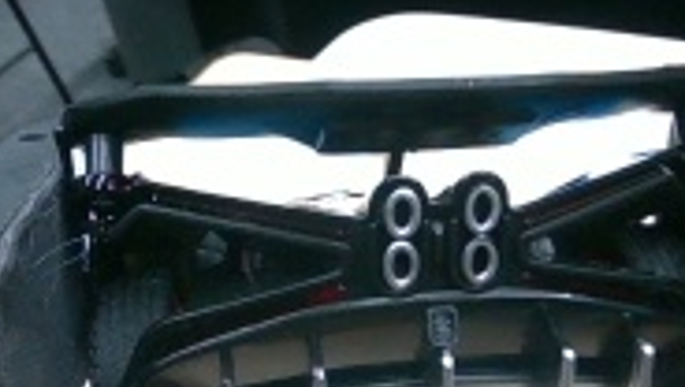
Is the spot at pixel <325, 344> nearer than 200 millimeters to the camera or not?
Yes.

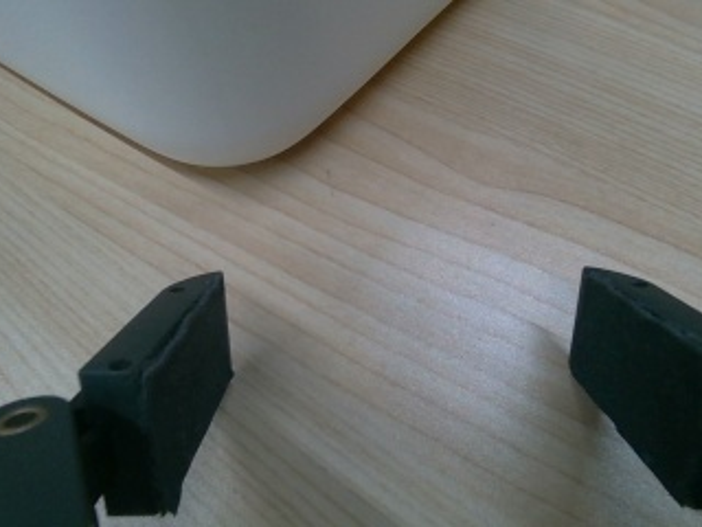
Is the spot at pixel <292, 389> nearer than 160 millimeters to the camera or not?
Yes.

